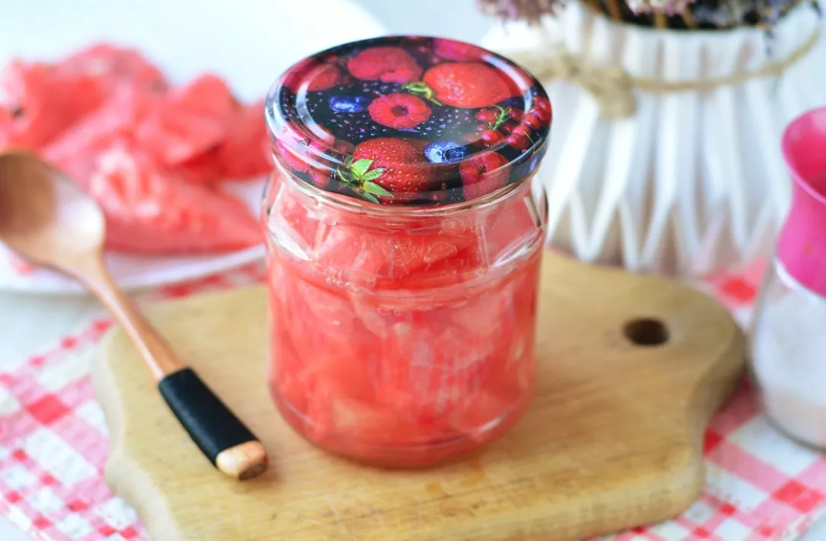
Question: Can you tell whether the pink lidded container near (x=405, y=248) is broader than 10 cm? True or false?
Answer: false

